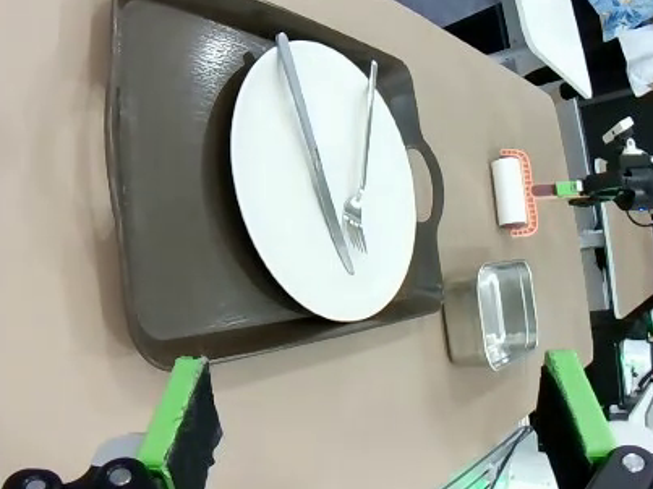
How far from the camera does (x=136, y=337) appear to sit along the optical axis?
1.143 feet

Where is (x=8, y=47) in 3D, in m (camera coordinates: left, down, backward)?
(0.201, -0.119, -0.317)

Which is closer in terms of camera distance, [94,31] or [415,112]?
[94,31]

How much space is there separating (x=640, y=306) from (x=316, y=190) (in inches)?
92.82

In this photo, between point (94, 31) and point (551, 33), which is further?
point (551, 33)

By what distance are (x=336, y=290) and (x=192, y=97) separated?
0.669ft

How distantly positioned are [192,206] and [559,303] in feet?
2.673

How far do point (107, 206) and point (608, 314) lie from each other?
2006 mm

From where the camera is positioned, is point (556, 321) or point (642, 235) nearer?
point (556, 321)

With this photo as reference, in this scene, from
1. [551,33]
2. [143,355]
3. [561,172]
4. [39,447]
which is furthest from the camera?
[551,33]

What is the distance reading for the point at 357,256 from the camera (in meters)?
0.546

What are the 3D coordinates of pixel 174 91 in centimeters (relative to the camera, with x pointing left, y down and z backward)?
(11.4, -11.2, -41.8)

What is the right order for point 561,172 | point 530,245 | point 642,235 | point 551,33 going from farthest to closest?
point 642,235 > point 551,33 > point 561,172 > point 530,245

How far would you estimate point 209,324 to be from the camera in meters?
0.420

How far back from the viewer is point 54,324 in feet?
1.076

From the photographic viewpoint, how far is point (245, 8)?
45.3 centimetres

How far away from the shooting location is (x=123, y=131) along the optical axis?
381 mm

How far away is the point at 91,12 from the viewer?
0.367 metres

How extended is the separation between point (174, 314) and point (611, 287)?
6.402 ft

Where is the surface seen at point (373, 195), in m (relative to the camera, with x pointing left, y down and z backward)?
(-0.046, -0.049, -0.579)

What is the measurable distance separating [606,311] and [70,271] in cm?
205.0

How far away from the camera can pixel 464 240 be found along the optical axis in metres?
0.751

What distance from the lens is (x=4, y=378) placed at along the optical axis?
297mm
